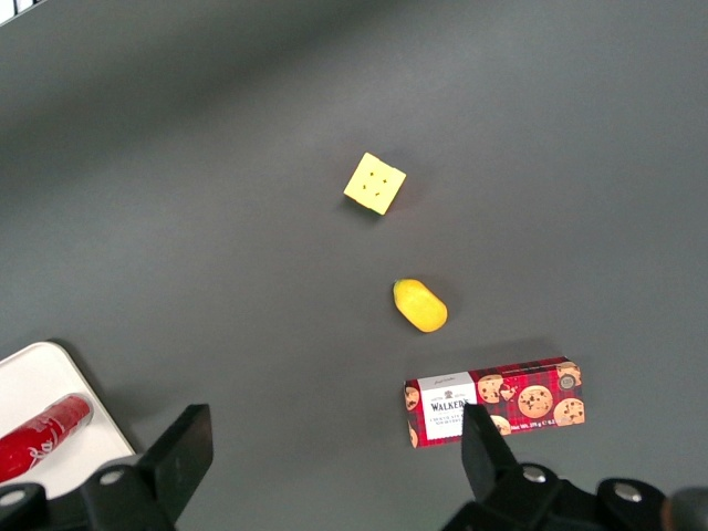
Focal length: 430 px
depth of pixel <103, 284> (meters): 0.594
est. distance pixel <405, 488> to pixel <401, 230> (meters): 0.392
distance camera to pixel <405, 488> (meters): 0.645
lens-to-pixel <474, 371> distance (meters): 0.617
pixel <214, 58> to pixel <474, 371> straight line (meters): 0.559
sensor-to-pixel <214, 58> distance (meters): 0.555
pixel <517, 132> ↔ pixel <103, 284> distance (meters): 0.610
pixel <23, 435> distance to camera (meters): 0.516
